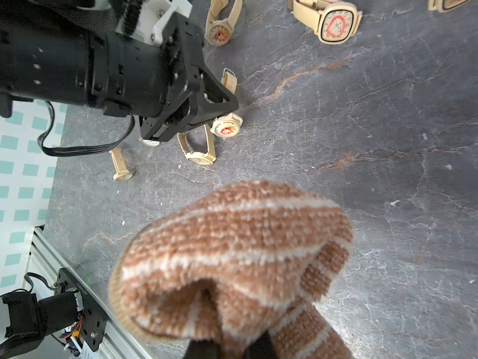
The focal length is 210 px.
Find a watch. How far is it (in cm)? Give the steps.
Pixel: (331, 17)
Endpoints: (301, 22), (359, 22)
Size in pixels = 359 - 301 = 58 px
Actual size ≈ 5.9 cm
Depth = focal length · actual size / size in pixels = 210 · 5.9 / 58 = 21.4 cm
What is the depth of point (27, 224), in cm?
59.3
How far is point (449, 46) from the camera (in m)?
0.186
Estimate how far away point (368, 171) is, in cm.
20.8
